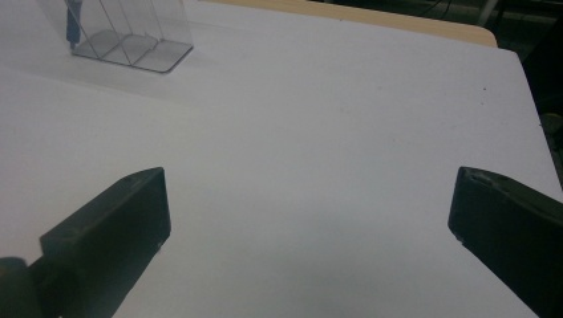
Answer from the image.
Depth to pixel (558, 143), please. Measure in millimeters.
1057
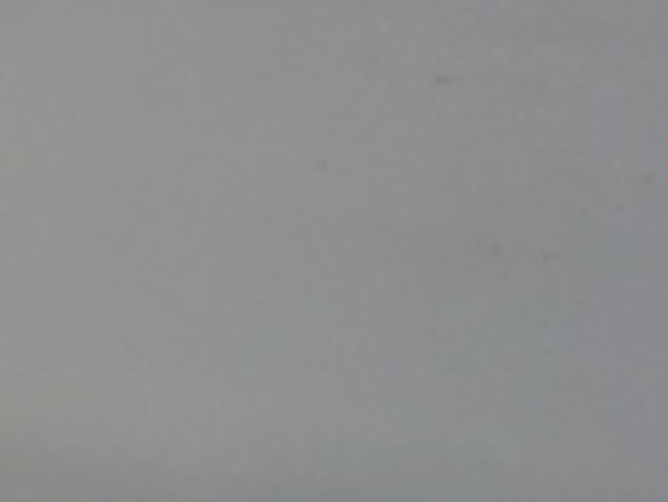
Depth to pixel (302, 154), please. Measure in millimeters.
272
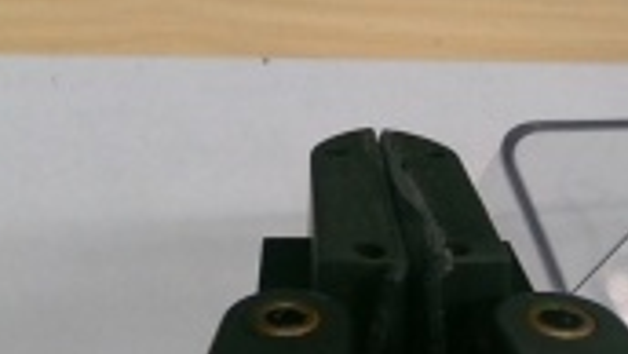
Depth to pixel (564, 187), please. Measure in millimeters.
249
